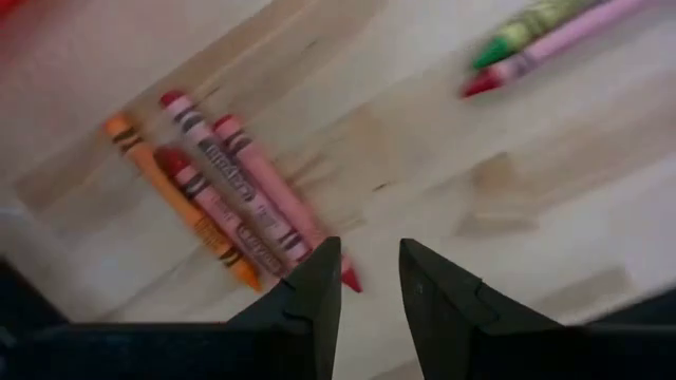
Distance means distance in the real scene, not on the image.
1. How far would I have to move to get from pixel column 564, row 246 to pixel column 104, row 81 in a straight line?
Estimated: 198 mm.
2. Let me know the depth of pixel column 488, row 126.
It's 130 mm away.
3. Guess how far pixel column 564, row 246 is from the lens.
It's 147 mm away.
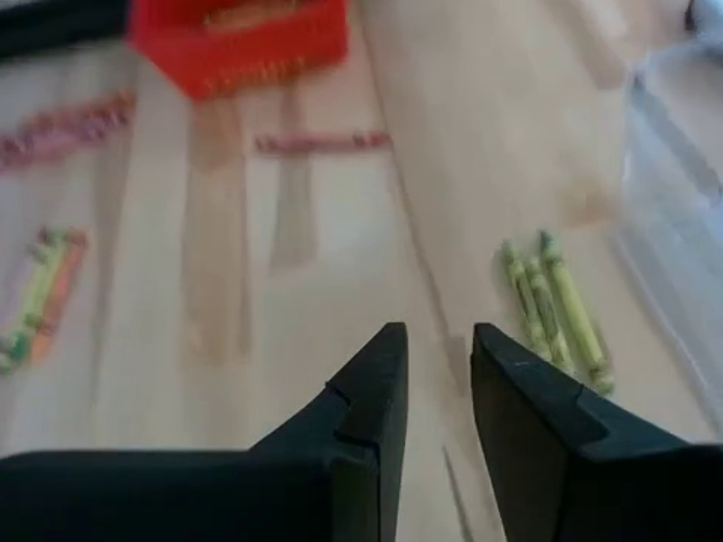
4. How far would I have to move to get from pixel column 15, row 297 to pixel column 485, row 435 in a straight line?
Estimated: 318 mm.
5. Let me know the depth of pixel column 207, row 252.
It's 305 mm away.
6. Guess how far pixel column 47, row 77 is from the lens.
It's 441 mm away.
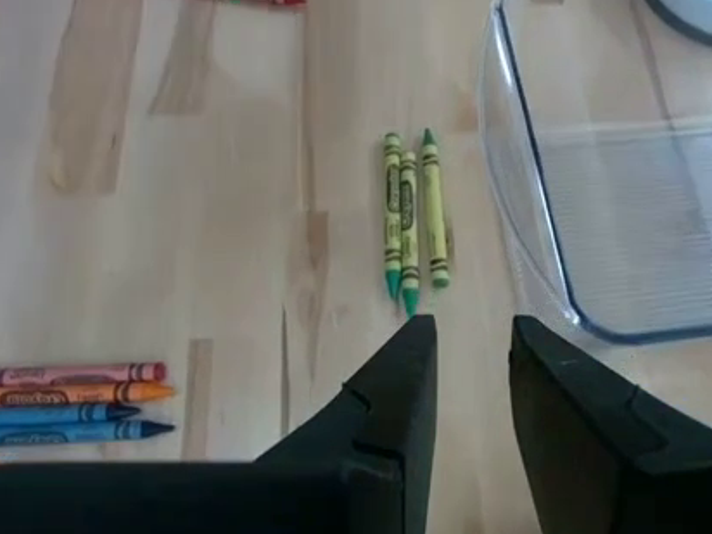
7. How far would I have to move to get from pixel column 695, row 372 to pixel column 545, row 360 in a straight line?
Estimated: 226 mm.
8. Let me know the depth of pixel column 299, row 343.
It's 276 mm away.
9. Guess how far pixel column 203, row 429 is from the lens.
It's 265 mm away.
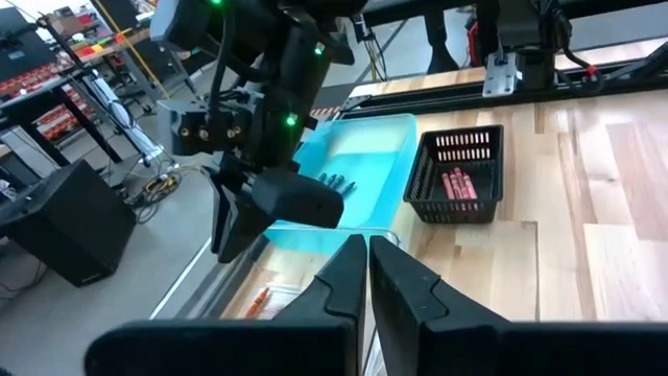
10. How far would I have to move to get from pixel column 262, row 267 to pixel column 208, row 261 in a straight line?
Estimated: 85 mm.
11. Let me know the depth of pixel column 37, row 50.
It's 2540 mm away.
12. Guess how far pixel column 128, row 313 is from the lens.
It's 1748 mm away.
